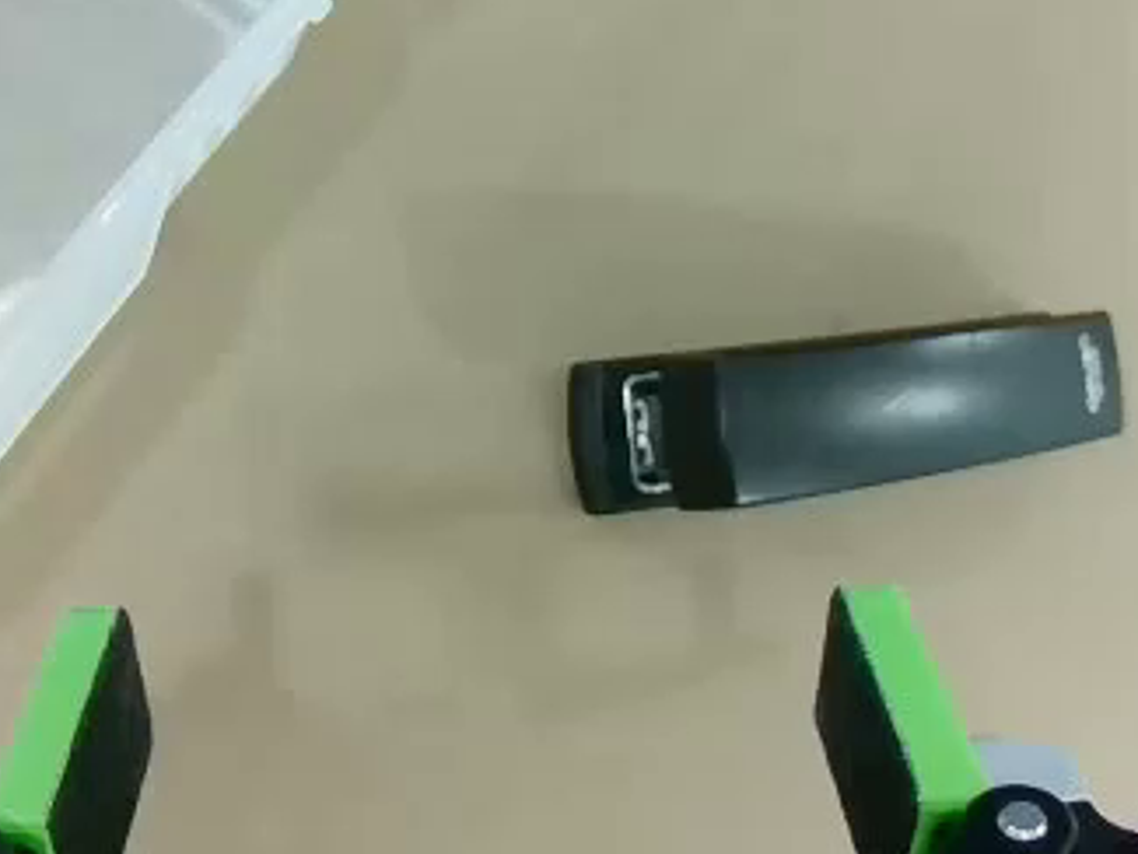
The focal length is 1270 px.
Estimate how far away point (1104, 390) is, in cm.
24.8
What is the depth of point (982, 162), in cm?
29.1
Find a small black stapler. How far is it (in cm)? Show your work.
Position in the image: (849, 411)
Edge pixels: (837, 338), (853, 487)
Size in pixels = sqrt((853 - 837)**2 + (487 - 338)**2) = 150 px
Real size ~ 2.7 cm
Distance = focal length * real size / size in pixels = 1270 * 2.7 / 150 = 22.9 cm
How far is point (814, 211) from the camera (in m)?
0.282
